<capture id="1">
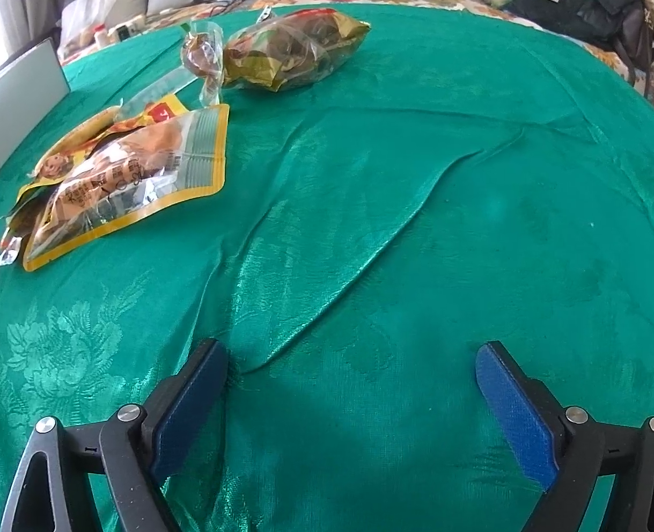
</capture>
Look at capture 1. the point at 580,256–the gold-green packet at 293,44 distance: 22.7 centimetres
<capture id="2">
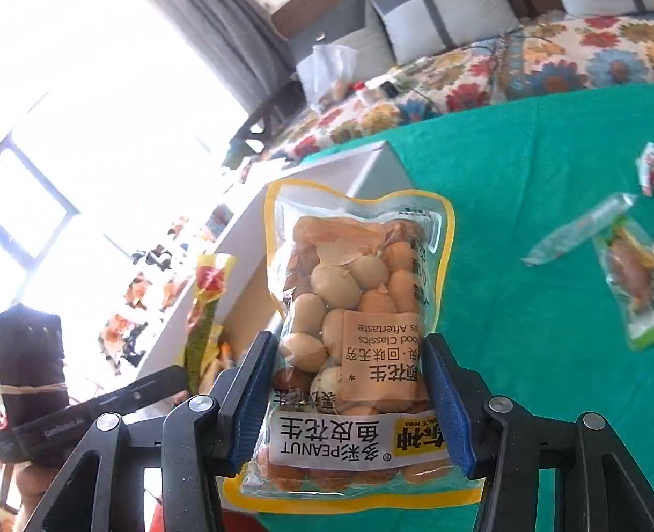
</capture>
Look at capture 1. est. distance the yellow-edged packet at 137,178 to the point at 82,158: 8.1 centimetres
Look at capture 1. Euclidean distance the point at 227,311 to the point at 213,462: 6.0 centimetres
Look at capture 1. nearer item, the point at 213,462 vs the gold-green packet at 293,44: The point at 213,462
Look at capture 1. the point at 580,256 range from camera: 13.1 centimetres
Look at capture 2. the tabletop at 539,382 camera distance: 22.1 centimetres
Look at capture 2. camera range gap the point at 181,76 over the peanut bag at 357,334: 164.1 centimetres
